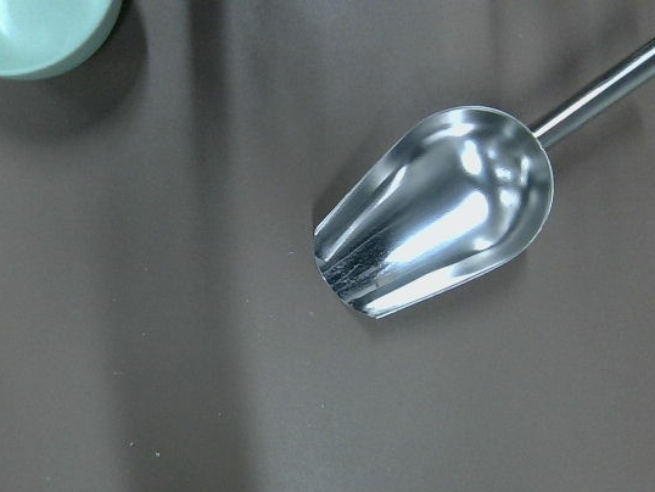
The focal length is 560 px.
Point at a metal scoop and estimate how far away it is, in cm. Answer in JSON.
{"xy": [454, 201], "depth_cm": 35.1}
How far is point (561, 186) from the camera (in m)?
0.36
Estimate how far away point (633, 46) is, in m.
0.36
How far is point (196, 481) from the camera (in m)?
0.39
